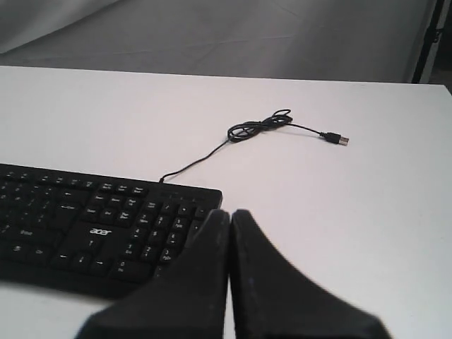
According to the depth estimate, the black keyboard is 356 mm from the camera.
